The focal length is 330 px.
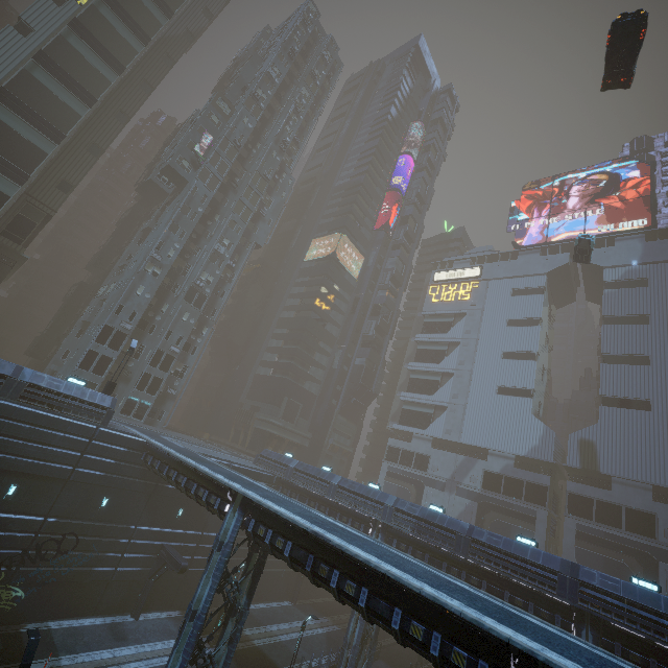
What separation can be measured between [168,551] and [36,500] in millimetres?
9992

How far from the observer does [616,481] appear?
39.0 metres

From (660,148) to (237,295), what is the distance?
101842 mm

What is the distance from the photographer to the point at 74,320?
44.9 m

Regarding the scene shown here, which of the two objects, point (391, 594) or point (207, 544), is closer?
point (391, 594)

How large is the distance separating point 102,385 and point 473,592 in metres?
39.7

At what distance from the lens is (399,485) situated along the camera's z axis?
53438mm

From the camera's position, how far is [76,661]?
63.9ft

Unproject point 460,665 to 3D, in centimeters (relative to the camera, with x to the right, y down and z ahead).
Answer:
(361, 943, 951)

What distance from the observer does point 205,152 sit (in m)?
46.0

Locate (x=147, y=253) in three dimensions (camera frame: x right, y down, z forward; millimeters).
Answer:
(-21842, -9483, 39156)

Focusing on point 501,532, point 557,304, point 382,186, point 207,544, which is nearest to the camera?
point 207,544

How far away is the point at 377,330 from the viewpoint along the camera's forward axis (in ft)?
218

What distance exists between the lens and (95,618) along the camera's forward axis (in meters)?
23.6

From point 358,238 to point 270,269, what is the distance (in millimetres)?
19777

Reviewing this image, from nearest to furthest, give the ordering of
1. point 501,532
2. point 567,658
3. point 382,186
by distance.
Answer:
point 567,658 < point 501,532 < point 382,186

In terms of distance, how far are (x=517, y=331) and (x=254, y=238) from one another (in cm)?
4467

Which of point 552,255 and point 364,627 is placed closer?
point 364,627

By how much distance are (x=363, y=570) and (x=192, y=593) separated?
84.6 feet

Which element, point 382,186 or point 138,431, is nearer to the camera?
point 138,431

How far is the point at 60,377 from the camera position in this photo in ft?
116

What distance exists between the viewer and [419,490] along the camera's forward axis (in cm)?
5141

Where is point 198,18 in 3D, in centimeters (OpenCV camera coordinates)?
(-2002, -4676, 4947)
